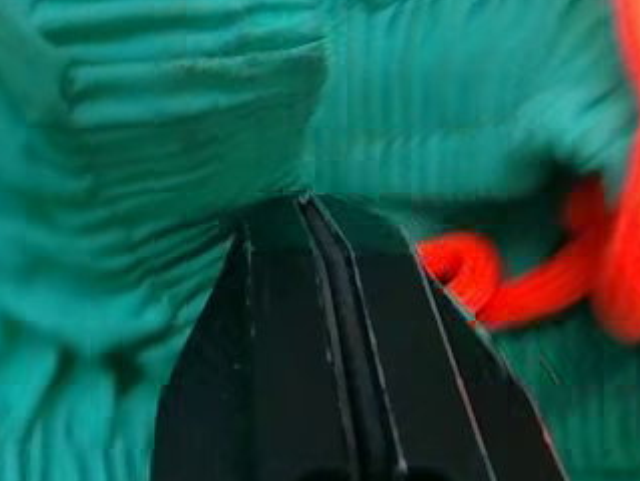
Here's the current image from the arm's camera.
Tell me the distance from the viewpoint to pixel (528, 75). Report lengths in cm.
About 9.0cm from the camera.
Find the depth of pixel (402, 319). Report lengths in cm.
Roughly 7.1cm.
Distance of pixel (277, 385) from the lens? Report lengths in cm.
About 6.4cm from the camera.
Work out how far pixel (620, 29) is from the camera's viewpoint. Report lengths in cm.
8.1cm, roughly.
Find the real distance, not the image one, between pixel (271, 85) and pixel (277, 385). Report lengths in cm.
~3.4cm
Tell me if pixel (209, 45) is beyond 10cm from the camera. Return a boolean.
false
